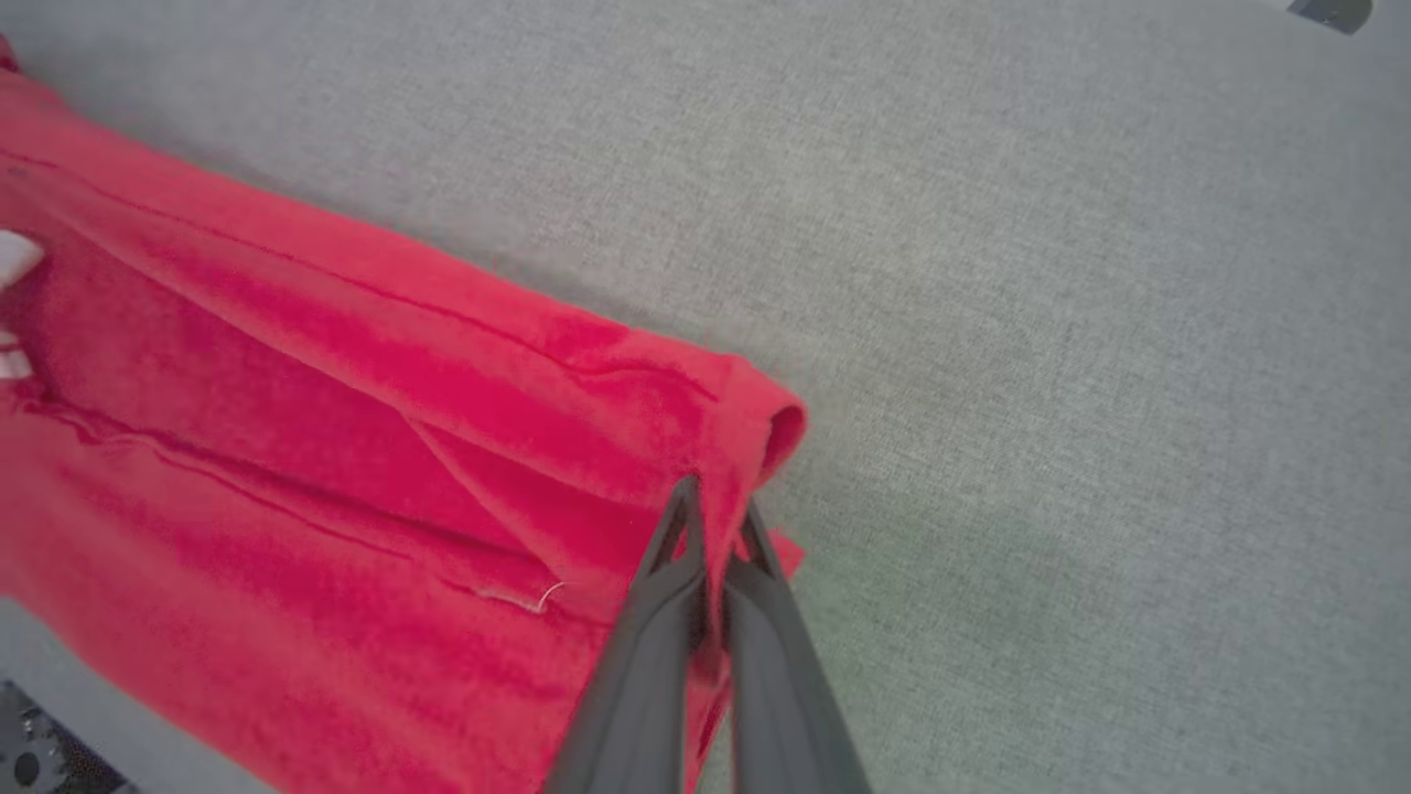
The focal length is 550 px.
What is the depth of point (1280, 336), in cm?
17.7
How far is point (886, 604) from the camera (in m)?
0.159
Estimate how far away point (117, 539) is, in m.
0.163
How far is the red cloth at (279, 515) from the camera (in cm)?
16.5
